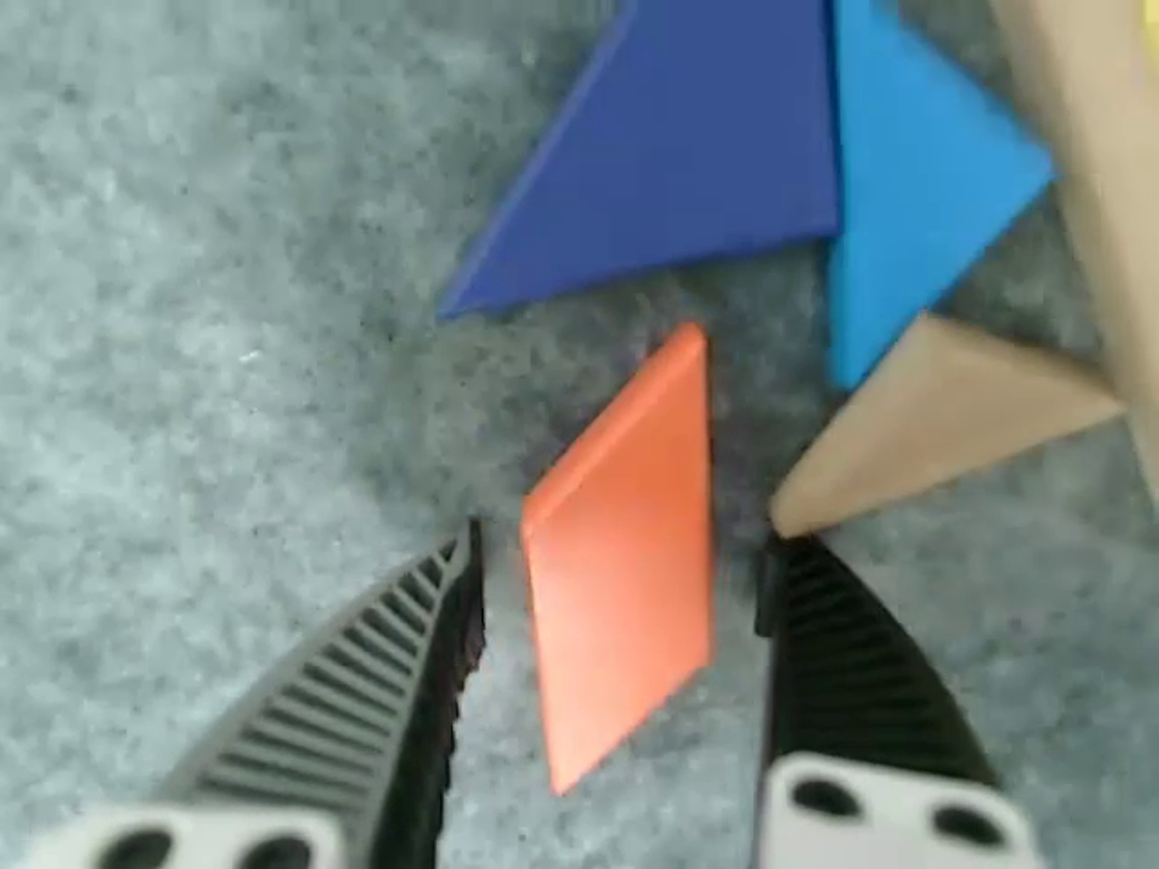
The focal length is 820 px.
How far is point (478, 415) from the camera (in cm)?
10.3
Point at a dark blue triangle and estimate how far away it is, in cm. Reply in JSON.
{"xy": [685, 152], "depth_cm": 8.3}
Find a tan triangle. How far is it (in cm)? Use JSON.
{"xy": [960, 399], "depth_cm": 9.4}
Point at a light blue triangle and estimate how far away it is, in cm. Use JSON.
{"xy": [938, 167], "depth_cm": 8.6}
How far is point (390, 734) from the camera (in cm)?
8.2
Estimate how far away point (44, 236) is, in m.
0.093
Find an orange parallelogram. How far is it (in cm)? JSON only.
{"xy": [618, 524], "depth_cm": 10.3}
